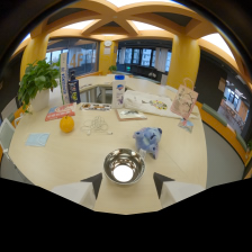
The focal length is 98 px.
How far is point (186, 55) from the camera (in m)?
1.707
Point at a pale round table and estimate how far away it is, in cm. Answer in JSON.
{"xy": [51, 160], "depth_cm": 26.6}
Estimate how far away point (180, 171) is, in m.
0.288
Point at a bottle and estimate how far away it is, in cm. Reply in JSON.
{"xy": [118, 90], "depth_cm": 52.5}
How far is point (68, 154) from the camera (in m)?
0.303
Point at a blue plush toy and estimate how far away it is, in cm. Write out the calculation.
Position in the image: (148, 140)
Edges: (134, 137), (158, 143)
Apparent size = √((158 - 134)² + (143 - 137)²) = 25 px
Physical size ≈ 8.8 cm
Distance = focal length · physical size / apparent size = 98 · 8.8 / 25 = 34.5 cm
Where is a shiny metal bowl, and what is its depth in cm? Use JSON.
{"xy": [124, 165], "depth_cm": 26.6}
